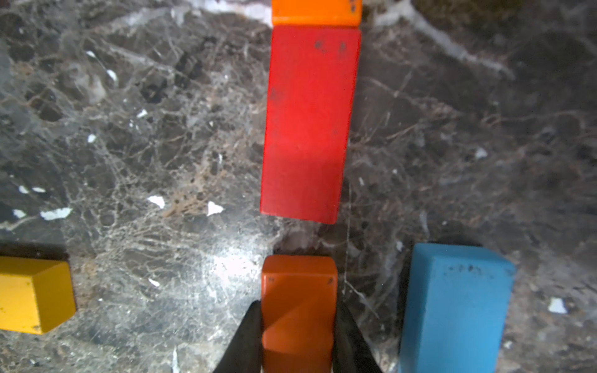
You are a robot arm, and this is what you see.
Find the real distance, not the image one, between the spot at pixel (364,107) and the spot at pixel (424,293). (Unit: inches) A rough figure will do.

3 in

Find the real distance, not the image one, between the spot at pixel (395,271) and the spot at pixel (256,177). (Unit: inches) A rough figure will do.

3 in

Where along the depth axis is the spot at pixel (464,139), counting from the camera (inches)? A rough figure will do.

3 in

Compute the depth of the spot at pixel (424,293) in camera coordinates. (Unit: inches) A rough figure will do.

3 in

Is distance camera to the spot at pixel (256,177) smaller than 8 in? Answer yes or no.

Yes

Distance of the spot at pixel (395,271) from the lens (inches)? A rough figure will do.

4 in

